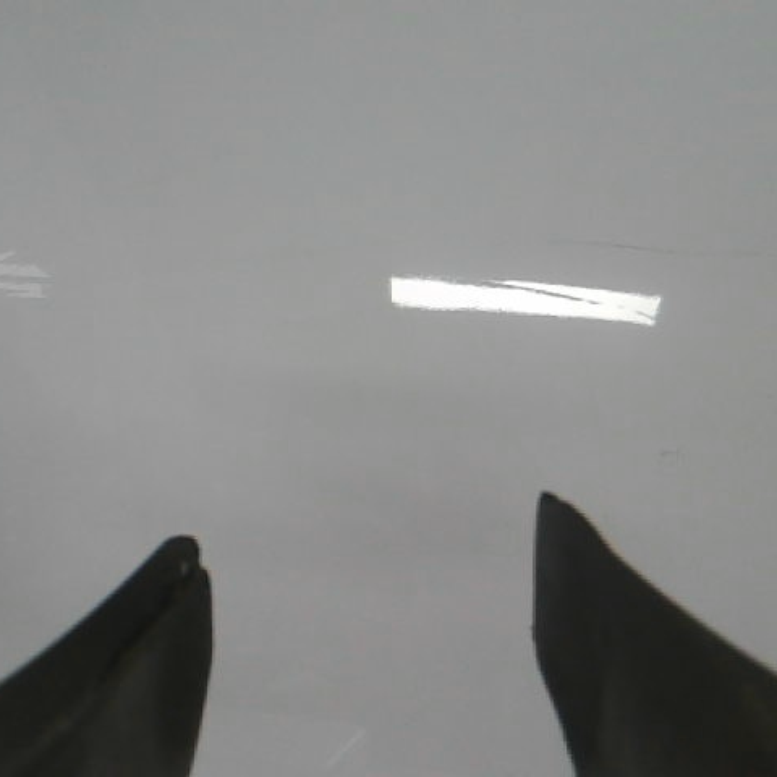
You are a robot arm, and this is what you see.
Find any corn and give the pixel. I'd need a view that shows the corn, and this one doesn't.
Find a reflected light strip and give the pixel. (525,300)
